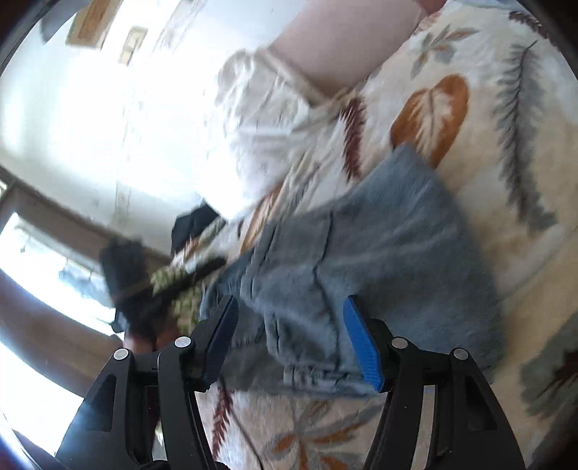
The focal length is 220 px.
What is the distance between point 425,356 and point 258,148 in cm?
41.6

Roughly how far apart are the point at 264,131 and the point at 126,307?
0.359 m

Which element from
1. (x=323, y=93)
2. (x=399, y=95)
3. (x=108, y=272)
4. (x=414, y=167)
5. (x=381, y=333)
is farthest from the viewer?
(x=323, y=93)

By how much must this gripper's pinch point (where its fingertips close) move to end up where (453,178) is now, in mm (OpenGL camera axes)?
(134, 87, -9)

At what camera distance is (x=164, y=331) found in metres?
0.223

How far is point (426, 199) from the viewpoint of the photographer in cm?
13.1

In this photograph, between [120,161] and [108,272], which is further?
[120,161]

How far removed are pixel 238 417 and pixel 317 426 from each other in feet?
0.498

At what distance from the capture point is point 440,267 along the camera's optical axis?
0.112m

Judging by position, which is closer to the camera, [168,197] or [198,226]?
[198,226]

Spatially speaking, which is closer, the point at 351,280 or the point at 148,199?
the point at 351,280

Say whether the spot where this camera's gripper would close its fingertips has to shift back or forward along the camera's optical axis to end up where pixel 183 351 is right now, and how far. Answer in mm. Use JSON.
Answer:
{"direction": "back", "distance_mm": 62}

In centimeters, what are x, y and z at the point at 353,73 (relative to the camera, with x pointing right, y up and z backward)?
(13.4, 33.6, -33.7)

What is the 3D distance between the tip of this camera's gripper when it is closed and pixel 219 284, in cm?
25.0

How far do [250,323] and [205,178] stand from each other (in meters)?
0.384

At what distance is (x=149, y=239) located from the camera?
121.7cm

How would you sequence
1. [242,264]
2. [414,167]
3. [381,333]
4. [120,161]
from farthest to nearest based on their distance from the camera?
[120,161] > [242,264] > [414,167] > [381,333]

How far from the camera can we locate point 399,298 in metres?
0.127

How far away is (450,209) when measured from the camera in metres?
0.117

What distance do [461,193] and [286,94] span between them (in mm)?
356

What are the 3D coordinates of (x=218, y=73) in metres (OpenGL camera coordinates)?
(-0.159, 0.388, -0.392)

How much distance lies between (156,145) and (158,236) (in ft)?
2.226

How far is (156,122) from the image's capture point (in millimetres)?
688

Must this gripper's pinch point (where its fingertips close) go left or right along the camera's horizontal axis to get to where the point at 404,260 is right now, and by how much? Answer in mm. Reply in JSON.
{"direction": "right", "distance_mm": 76}

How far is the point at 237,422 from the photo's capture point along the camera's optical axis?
22.9 cm

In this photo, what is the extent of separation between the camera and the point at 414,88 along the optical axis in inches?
8.03

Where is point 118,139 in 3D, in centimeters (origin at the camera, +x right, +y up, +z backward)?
(-76.9, 46.2, -71.6)
